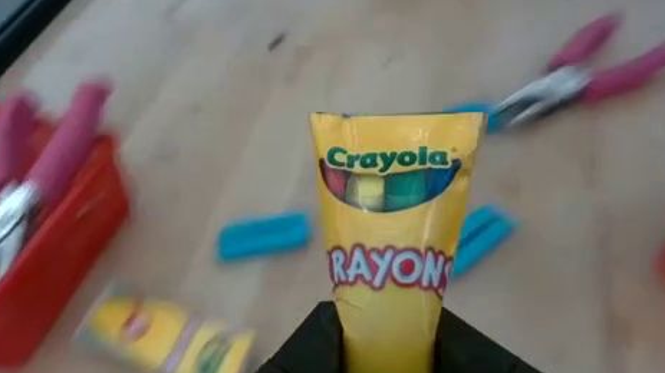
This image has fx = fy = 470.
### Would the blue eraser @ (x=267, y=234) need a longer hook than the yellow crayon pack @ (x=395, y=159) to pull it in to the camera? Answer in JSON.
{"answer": "yes"}

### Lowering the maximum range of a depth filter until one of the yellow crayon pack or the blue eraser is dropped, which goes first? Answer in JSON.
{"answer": "the blue eraser"}

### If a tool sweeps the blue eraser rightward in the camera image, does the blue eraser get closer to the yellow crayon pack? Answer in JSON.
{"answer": "yes"}

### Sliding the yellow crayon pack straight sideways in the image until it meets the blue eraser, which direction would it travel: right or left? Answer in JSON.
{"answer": "left"}

